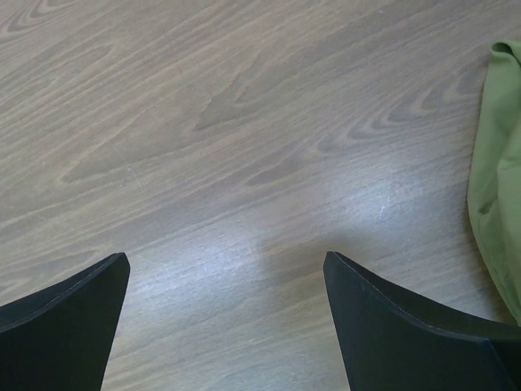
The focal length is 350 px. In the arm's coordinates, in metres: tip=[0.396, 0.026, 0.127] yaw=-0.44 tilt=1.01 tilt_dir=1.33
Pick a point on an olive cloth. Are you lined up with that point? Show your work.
Olive cloth: at (501, 235)
Where the gripper would land if it went straight down: (276, 258)
Error right in the picture ≈ 0.129 m
Error up in the picture ≈ 0.011 m
Picture right, in the arm's axes = (cos(yaw), sin(yaw)) = (cos(-0.44), sin(-0.44)) = (0.905, -0.426)
Picture up, in the arm's axes = (-sin(yaw), cos(yaw)) = (0.426, 0.905)
Move = error right · picture right + error up · picture up = 0.129 · (0.905, -0.426) + 0.011 · (0.426, 0.905) = (0.121, -0.045) m
Target = tip + move = (0.396, 0.026) + (0.121, -0.045) = (0.517, -0.019) m
Distance to move = √(0.121² + (-0.045)²) = 0.129 m
Lined up (within 0.02 m)? 0.129 ≥ 0.02, so no
